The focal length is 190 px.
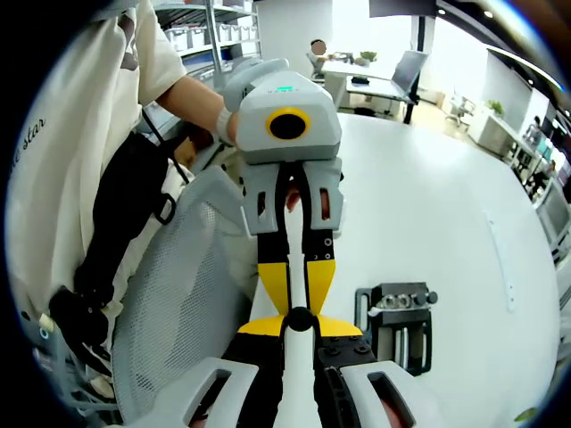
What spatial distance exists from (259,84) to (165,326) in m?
0.283

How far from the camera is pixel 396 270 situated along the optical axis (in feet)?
0.967

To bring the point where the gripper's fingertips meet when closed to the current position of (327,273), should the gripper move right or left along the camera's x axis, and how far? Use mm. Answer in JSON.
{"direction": "right", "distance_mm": 20}

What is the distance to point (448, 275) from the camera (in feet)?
0.896

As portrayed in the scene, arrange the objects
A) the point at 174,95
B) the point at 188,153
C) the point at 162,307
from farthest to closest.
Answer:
the point at 188,153 → the point at 174,95 → the point at 162,307

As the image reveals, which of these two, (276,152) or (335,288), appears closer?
(276,152)

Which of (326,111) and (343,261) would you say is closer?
(326,111)

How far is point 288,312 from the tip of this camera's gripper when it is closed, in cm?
0.8

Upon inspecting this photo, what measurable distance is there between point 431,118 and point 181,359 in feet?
13.725

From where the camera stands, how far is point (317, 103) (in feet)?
0.312

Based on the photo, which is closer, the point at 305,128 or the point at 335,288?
the point at 305,128

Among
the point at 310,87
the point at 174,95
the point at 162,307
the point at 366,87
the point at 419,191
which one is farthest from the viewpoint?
the point at 366,87

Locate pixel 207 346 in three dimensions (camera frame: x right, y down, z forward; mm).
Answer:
(-133, 183, 228)

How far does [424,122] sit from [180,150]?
3447mm

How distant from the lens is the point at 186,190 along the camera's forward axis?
233mm

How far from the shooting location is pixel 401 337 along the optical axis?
202 millimetres

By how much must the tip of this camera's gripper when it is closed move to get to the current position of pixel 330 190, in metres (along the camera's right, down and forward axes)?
(0.025, -0.091, 0.021)

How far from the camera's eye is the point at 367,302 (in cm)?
26.9

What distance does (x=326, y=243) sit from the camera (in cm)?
13.8

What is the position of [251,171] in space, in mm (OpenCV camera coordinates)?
(-35, -46, 149)

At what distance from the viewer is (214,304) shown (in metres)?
0.264

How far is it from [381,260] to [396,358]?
0.562 ft

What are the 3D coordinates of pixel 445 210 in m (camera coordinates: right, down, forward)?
(0.374, -0.040, 0.359)

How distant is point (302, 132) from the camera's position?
0.370ft

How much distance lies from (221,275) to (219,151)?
6.113 feet

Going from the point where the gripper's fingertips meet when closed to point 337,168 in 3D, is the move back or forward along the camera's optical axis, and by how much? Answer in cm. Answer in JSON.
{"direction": "forward", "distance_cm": 2.4}

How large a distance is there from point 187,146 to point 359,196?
5.279 feet
